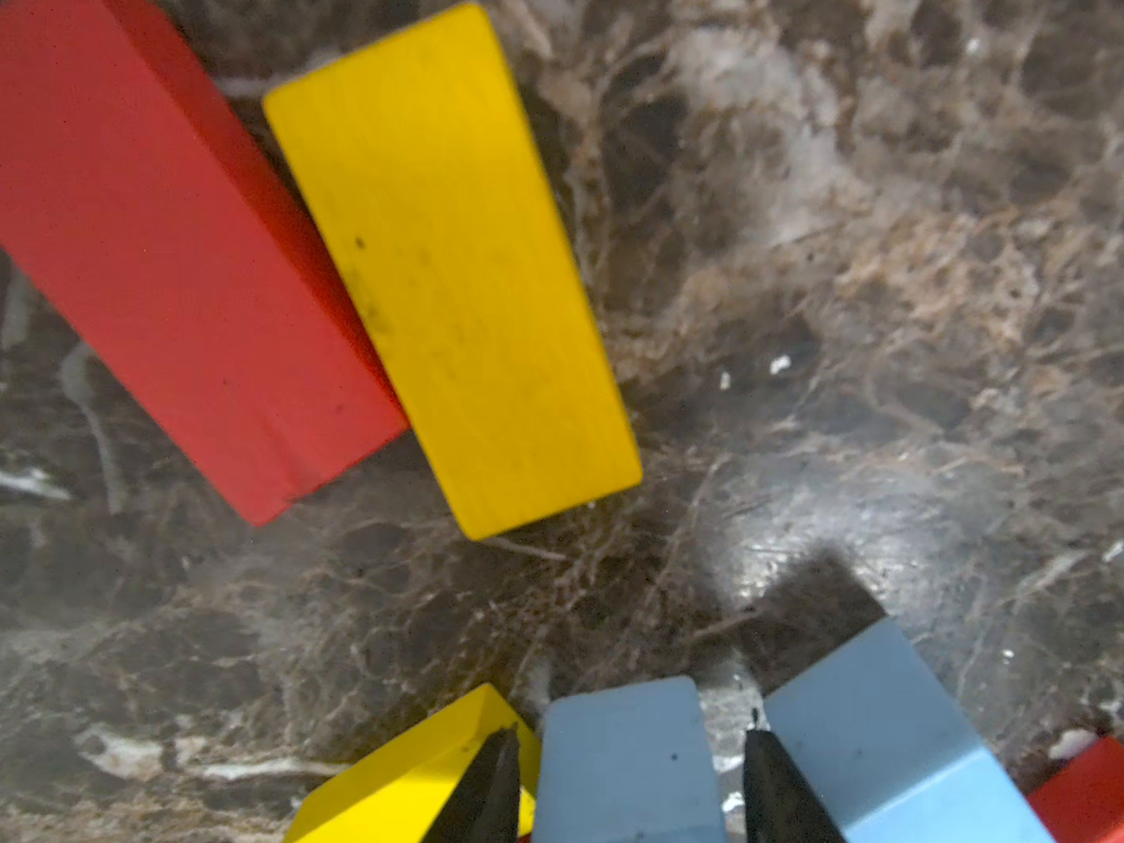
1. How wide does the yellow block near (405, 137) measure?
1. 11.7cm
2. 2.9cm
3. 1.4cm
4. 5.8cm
2.
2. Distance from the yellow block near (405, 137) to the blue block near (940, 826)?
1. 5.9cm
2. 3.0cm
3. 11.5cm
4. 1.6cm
3.
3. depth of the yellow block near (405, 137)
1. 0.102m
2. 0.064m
2.
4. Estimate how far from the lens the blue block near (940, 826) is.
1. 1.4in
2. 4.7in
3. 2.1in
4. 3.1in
4.
